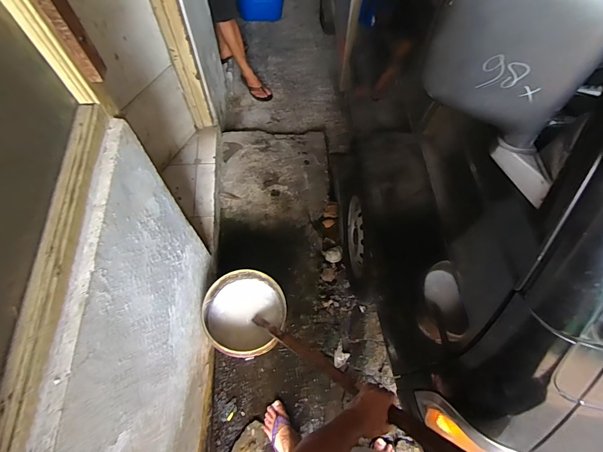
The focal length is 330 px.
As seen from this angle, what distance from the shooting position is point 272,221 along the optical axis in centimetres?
166.5

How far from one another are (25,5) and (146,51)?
86.0 cm

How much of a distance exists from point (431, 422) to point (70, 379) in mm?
648

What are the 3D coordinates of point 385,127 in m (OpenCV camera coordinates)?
(0.333, -0.390, 1.311)

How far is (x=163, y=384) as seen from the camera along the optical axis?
2.702ft

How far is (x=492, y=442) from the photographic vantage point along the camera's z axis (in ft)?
1.816

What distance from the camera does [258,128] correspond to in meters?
2.074

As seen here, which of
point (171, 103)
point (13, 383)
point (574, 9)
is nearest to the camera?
point (574, 9)

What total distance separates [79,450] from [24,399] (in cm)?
13.2

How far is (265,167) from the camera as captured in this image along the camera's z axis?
6.010 ft

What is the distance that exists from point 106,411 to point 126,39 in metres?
1.148

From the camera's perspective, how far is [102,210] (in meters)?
0.584

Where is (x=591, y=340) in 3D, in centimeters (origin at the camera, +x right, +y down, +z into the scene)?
(33.9, 13.3, 38.7)

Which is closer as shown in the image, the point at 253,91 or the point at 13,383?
the point at 13,383

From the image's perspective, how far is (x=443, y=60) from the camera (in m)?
0.349

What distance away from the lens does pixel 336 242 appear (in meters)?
1.711

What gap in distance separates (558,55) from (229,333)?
115.4cm

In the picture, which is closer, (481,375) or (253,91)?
(481,375)

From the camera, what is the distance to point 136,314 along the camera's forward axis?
0.690 meters

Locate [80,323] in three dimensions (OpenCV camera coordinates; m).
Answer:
(-0.336, 0.148, 0.503)

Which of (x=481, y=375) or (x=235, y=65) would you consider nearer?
(x=481, y=375)

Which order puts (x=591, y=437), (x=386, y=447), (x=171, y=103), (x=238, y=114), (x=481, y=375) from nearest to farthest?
(x=481, y=375)
(x=591, y=437)
(x=386, y=447)
(x=171, y=103)
(x=238, y=114)

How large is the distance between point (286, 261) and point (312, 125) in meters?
0.970
